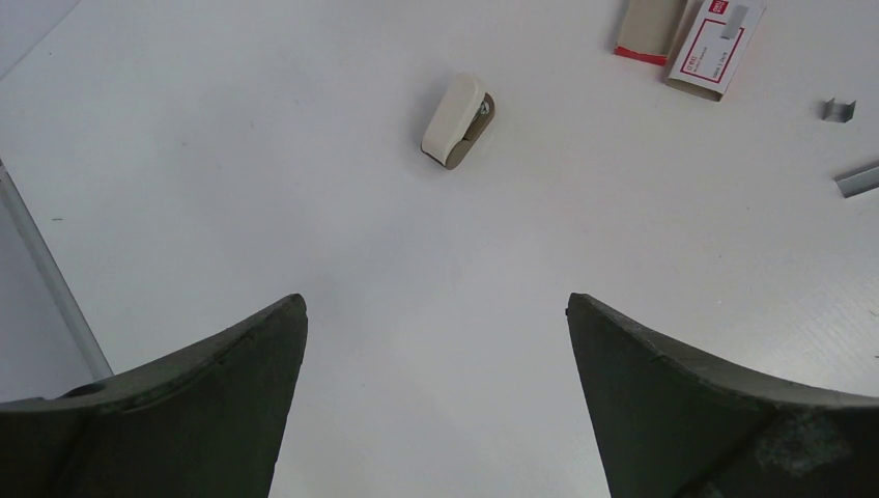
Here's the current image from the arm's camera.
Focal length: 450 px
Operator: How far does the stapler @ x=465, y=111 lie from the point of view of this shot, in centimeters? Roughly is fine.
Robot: Around 31 centimeters.
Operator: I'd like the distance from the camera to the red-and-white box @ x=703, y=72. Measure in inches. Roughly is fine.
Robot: Around 12 inches.
